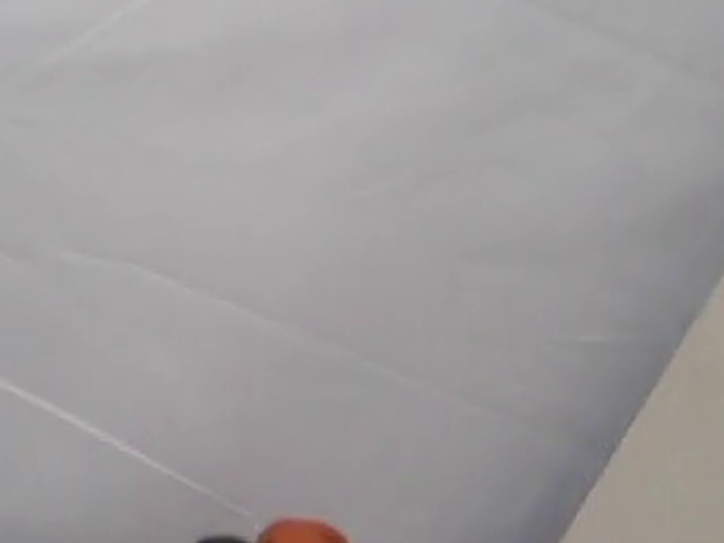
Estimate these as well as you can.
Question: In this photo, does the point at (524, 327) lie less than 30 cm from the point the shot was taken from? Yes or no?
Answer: no

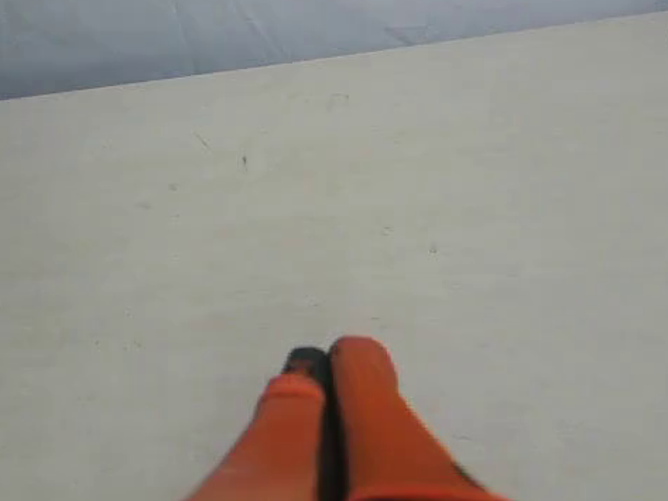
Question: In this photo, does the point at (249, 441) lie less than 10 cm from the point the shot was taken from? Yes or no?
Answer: yes

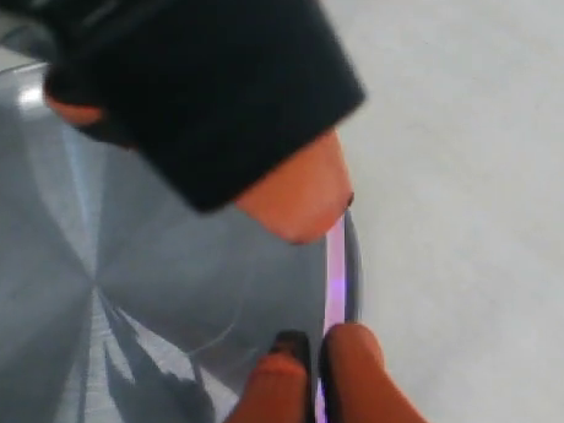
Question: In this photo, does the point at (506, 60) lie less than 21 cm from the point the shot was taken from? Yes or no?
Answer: no

